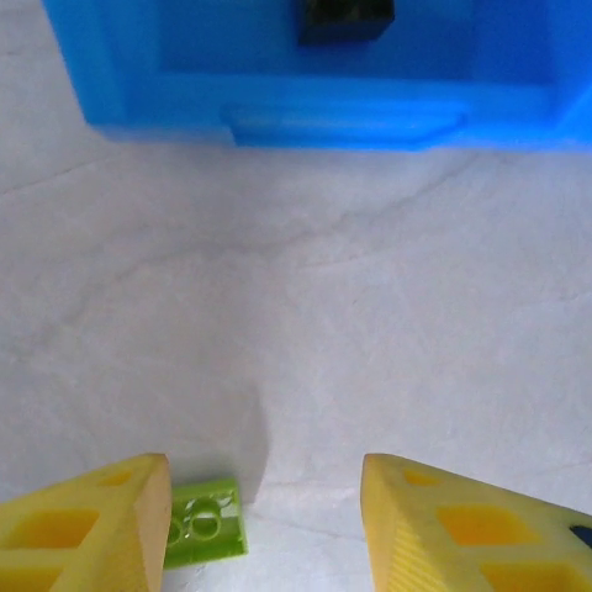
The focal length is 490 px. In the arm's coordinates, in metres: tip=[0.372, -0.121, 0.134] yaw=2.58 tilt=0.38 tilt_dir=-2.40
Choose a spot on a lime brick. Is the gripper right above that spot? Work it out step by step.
Lime brick: pixel (201, 524)
Where the gripper would land: (235, 357)
Error right in the picture ≈ -0.016 m
Error up in the picture ≈ -0.070 m
Picture right, in the arm's axes = (cos(yaw), sin(yaw)) = (cos(2.58), sin(2.58)) = (-0.846, 0.533)
Picture up, in the arm's axes = (-sin(yaw), cos(yaw)) = (-0.533, -0.846)
Move = error right × picture right + error up × picture up = -0.016 × (-0.846, 0.533) + (-0.070) × (-0.533, -0.846) = (0.051, 0.051) m
Goal = tip + move = (0.372, -0.121) + (0.051, 0.051) = (0.423, -0.070) m
Length of the move = √(0.051² + 0.051²) = 0.072 m
Lined up (within 0.02 m)? 0.072 ≥ 0.02, so no
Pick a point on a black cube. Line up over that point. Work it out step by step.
Black cube: pixel (343, 19)
Where the gripper would land: (235, 357)
Error right in the picture ≈ 0.038 m
Error up in the picture ≈ 0.127 m
Picture right, in the arm's axes = (cos(yaw), sin(yaw)) = (cos(2.58), sin(2.58)) = (-0.846, 0.533)
Picture up, in the arm's axes = (-sin(yaw), cos(yaw)) = (-0.533, -0.846)
Move = error right × picture right + error up × picture up = 0.038 × (-0.846, 0.533) + 0.127 × (-0.533, -0.846) = (-0.100, -0.087) m
Goal = tip + move = (0.372, -0.121) + (-0.100, -0.087) = (0.272, -0.208) m
Length of the move = √((-0.100)² + (-0.087)²) = 0.133 m
Lined up already (within 0.02 m)? 0.133 ≥ 0.02, so no
